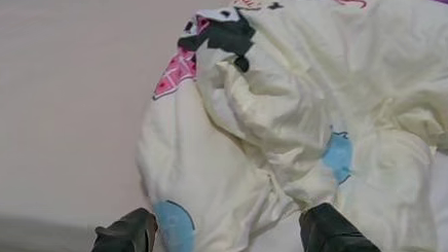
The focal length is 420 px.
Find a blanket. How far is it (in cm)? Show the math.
Position in the image: (320, 90)
Edge pixels: (171, 59), (430, 205)
Size in the image = √((430 - 171)² + (205 - 59)²) = 297 px
True size ≈ 35.7 cm
Distance = focal length · true size / size in the image = 420 · 35.7 / 297 = 50.5 cm
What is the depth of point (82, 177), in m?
0.560
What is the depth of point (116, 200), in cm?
52.8
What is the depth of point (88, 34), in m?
0.869
